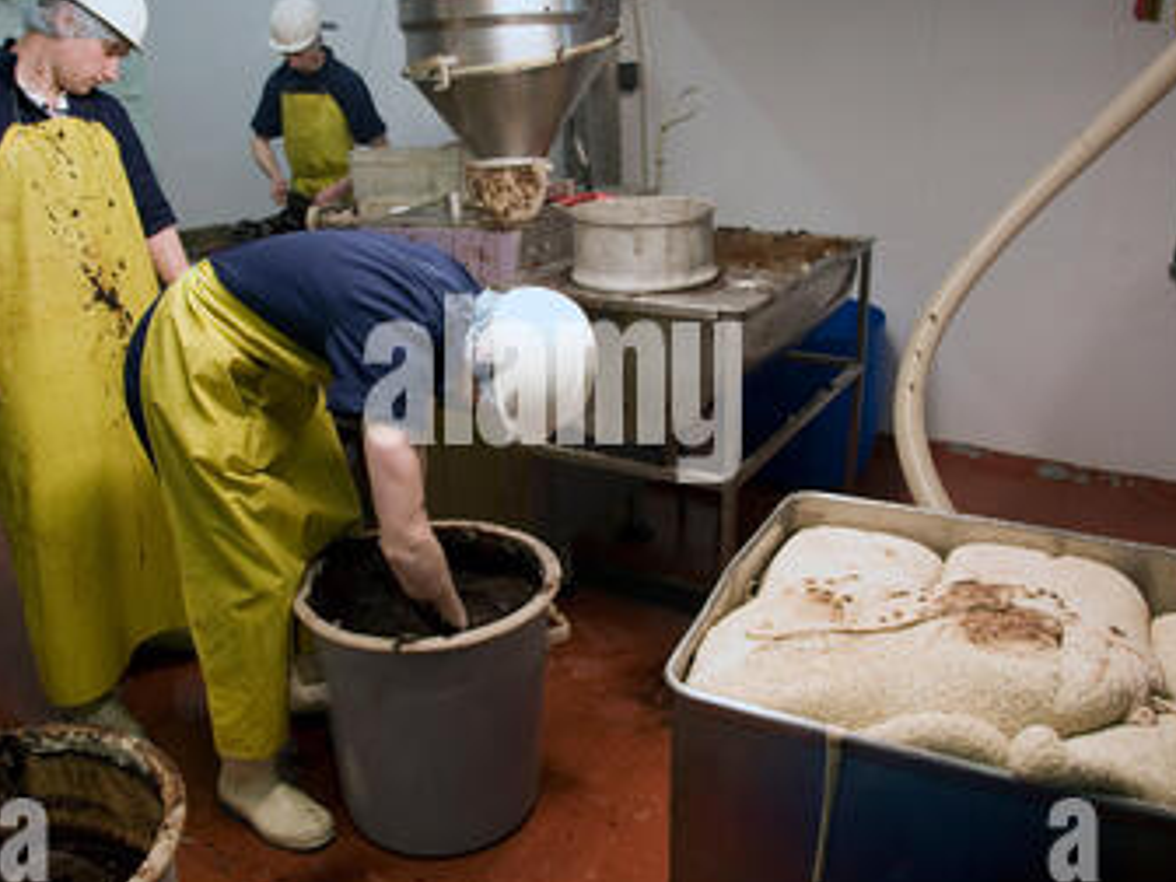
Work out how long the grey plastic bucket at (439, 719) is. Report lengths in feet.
2.2 feet
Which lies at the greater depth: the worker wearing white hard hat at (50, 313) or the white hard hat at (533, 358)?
The worker wearing white hard hat
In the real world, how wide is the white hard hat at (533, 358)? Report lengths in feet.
0.7 feet
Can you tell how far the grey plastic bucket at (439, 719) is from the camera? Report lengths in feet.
7.4 feet
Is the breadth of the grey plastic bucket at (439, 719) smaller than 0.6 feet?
No
